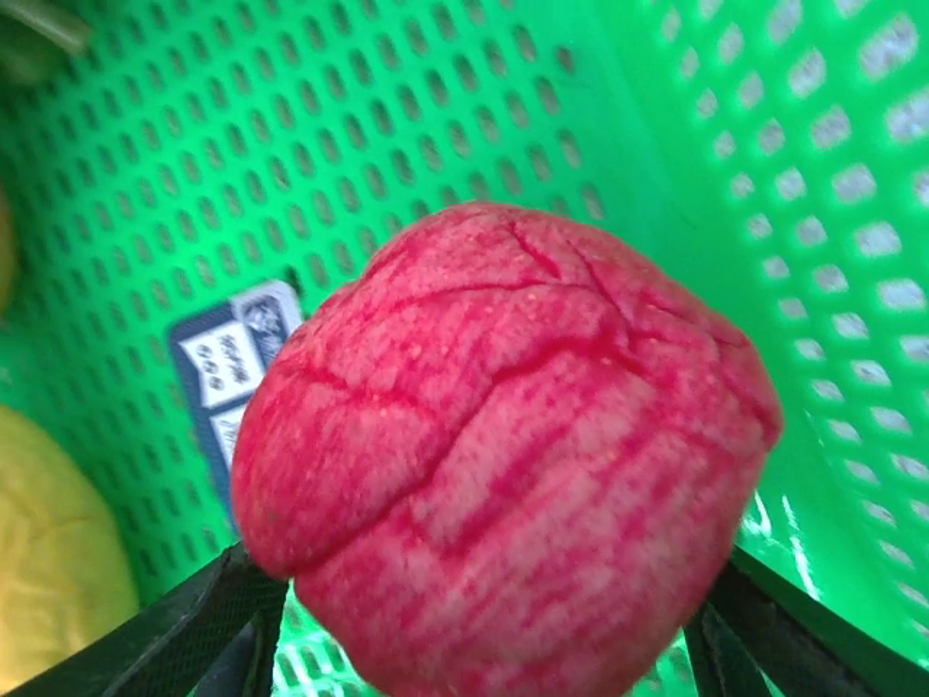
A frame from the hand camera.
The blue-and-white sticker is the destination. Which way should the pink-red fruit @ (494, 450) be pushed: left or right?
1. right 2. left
2
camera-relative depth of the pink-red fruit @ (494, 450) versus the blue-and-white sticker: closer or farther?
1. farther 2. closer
2
